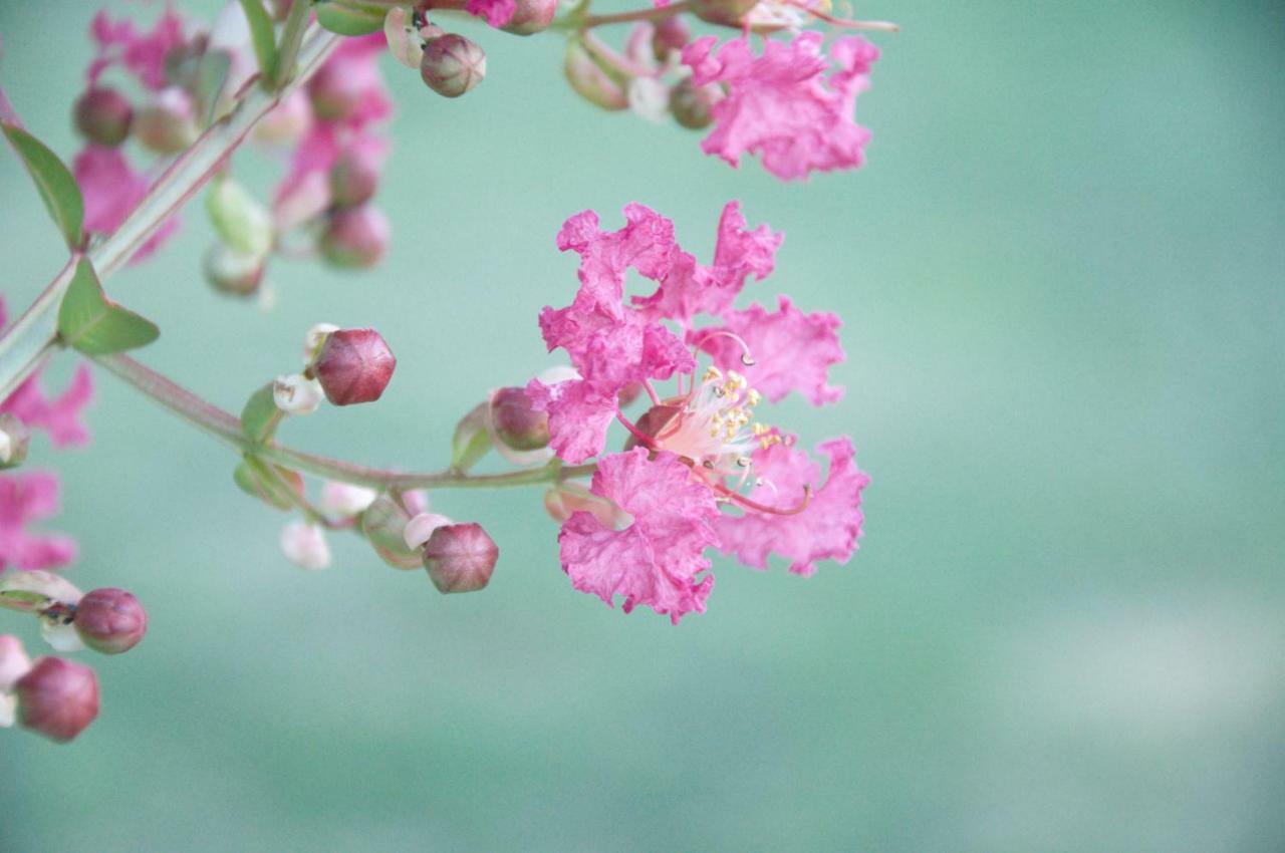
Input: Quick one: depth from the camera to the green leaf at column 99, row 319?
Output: 7.1in
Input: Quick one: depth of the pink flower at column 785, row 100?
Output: 8.0in
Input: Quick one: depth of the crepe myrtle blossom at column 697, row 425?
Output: 7.8in
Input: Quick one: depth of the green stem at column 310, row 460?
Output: 7.3in
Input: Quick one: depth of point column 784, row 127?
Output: 8.0in
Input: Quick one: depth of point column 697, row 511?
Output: 7.1in
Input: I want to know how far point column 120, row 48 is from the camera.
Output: 9.4in
